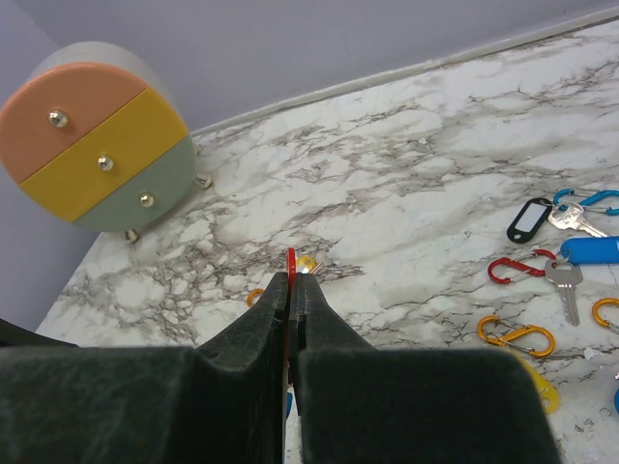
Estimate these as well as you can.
* **the blue tag at (590, 249) camera range:** 28 centimetres.
* **the spot at (431, 85) to the orange carabiner at (515, 335) dist:** 36 centimetres.
* **the red carabiner at (513, 268) distance to camera:** 31 centimetres.
* **farther from camera (the spot at (431, 85) vs the orange carabiner at (515, 335)):** The spot at (431, 85).
* **the spot at (379, 38) depth value:** 56 centimetres.
* **the spot at (248, 303) distance to camera:** 42 centimetres.
